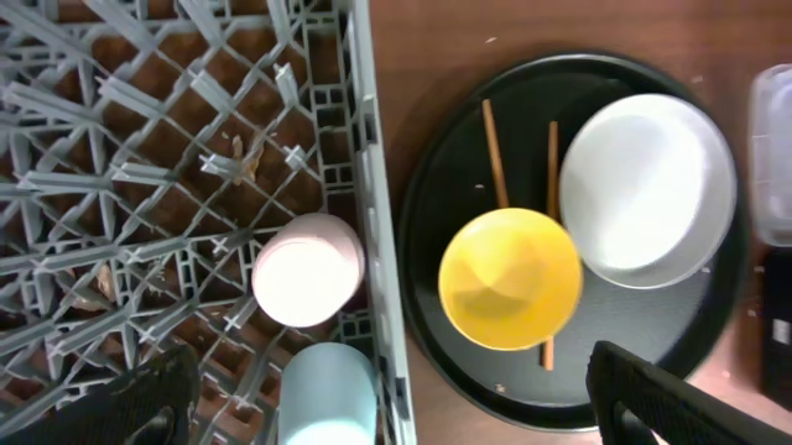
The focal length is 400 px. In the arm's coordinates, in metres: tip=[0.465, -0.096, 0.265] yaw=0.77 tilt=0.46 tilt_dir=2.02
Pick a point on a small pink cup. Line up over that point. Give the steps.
Small pink cup: pixel (307, 270)
Where the gripper would land: (355, 272)
Error right in the picture ≈ -0.029 m
Error up in the picture ≈ 0.003 m
Picture right, in the arm's axes = (cos(yaw), sin(yaw)) = (cos(0.77), sin(0.77)) = (0.718, 0.696)
Picture up, in the arm's axes = (-sin(yaw), cos(yaw)) = (-0.696, 0.718)
Move = error right * picture right + error up * picture up = -0.029 * (0.718, 0.696) + 0.003 * (-0.696, 0.718) = (-0.023, -0.018) m
Goal = tip + move = (0.465, -0.096) + (-0.023, -0.018) = (0.442, -0.114) m
Distance to move = sqrt((-0.023)^2 + (-0.018)^2) = 0.029 m
Already lined up (within 0.02 m)? 0.029 >= 0.02, so no
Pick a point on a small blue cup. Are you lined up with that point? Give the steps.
Small blue cup: pixel (328, 389)
Where the gripper would land: (355, 272)
Error right in the picture ≈ -0.016 m
Error up in the picture ≈ -0.077 m
Picture right, in the arm's axes = (cos(yaw), sin(yaw)) = (cos(0.77), sin(0.77)) = (0.718, 0.696)
Picture up, in the arm's axes = (-sin(yaw), cos(yaw)) = (-0.696, 0.718)
Move = error right * picture right + error up * picture up = -0.016 * (0.718, 0.696) + (-0.077) * (-0.696, 0.718) = (0.042, -0.066) m
Goal = tip + move = (0.465, -0.096) + (0.042, -0.066) = (0.507, -0.162) m
Distance to move = sqrt(0.042^2 + (-0.066)^2) = 0.078 m
Lined up (within 0.02 m)? 0.078 >= 0.02, so no
